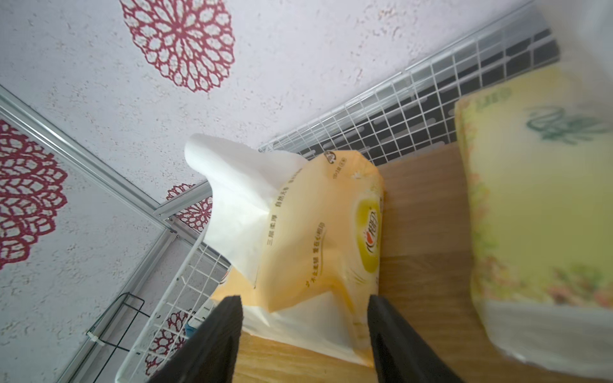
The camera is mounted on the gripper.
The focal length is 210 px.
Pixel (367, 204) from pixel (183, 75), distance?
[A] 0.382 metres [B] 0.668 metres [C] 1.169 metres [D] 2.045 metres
A
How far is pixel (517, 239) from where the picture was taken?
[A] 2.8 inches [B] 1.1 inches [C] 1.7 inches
A
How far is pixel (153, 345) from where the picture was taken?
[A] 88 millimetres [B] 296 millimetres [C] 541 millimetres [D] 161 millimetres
C
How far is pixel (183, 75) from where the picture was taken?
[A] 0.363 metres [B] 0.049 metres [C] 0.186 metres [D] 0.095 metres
A
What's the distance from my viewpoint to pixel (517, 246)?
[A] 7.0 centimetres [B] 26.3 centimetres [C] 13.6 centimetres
A
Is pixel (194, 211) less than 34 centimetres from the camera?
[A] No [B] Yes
A
